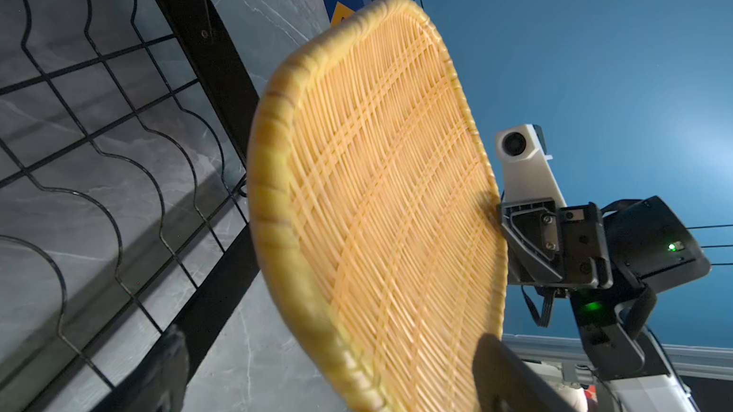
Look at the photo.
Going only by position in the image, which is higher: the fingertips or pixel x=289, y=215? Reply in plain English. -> Pixel x=289, y=215 is higher in the image.
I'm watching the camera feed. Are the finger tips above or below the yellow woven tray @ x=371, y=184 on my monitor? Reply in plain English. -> The finger tips appear below the yellow woven tray @ x=371, y=184 in the image.
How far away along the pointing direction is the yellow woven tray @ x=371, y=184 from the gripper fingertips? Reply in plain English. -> The fingertips would come level with the yellow woven tray @ x=371, y=184 after a forward move of 83 mm.
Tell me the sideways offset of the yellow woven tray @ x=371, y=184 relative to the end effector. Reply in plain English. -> I need to move sideways to line up with the yellow woven tray @ x=371, y=184, and the move is 19 mm right.
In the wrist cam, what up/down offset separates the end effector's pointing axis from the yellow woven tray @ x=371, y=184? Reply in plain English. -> In the wrist view, the vertical jog that puts the tool tip in line with the yellow woven tray @ x=371, y=184 is 8 mm up.
